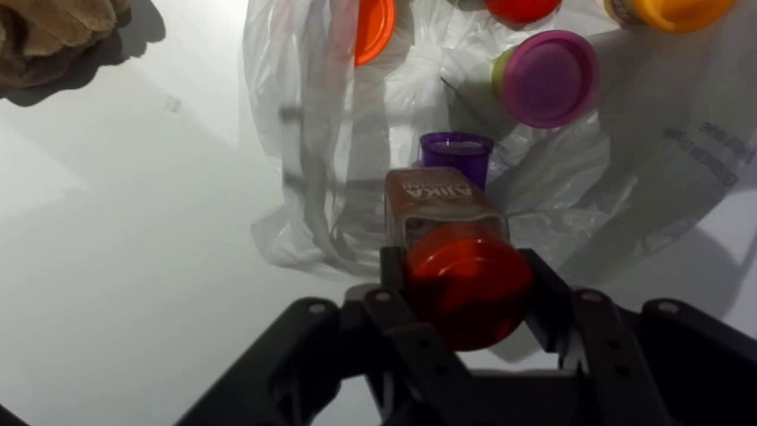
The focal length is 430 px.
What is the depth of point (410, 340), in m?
0.097
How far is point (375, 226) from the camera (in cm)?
26.5
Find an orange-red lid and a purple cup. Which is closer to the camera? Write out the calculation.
Orange-red lid: at (469, 276), depth ≈ 14.3 cm
Purple cup: at (453, 149), depth ≈ 26.2 cm
Depths: 14.3 < 26.2
Closer: orange-red lid
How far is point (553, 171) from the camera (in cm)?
29.6
